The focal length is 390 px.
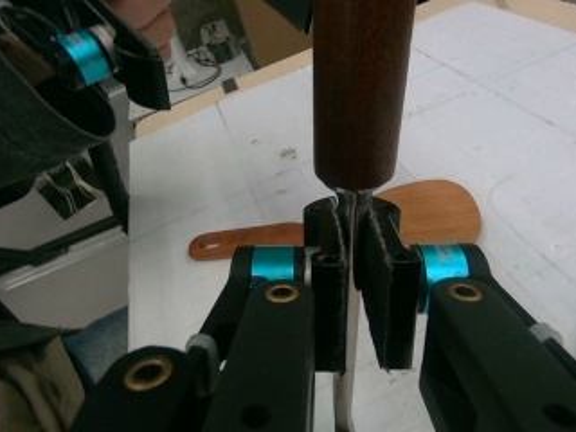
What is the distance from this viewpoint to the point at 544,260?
9.15 inches

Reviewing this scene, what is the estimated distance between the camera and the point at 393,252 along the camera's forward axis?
0.074 metres

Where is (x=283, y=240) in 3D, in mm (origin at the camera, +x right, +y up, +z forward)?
(-3, -18, 297)

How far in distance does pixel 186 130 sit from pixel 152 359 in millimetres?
467

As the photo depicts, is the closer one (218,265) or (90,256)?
(218,265)

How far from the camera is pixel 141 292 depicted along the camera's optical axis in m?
0.316

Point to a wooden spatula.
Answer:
(429, 207)

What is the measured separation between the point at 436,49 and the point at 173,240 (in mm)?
373

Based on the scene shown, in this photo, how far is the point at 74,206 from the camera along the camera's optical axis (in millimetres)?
1732

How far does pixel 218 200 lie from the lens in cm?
37.2

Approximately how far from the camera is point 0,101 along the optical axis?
26.7cm

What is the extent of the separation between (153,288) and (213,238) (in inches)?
2.37

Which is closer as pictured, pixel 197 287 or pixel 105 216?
pixel 197 287

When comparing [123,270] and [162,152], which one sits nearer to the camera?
[162,152]

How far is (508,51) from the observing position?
16.23 inches

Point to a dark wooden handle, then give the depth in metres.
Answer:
(362, 89), 0.068 metres

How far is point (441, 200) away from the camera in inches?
11.03

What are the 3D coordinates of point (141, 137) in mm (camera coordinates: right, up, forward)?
(-190, 102, 516)

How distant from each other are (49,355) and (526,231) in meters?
0.415
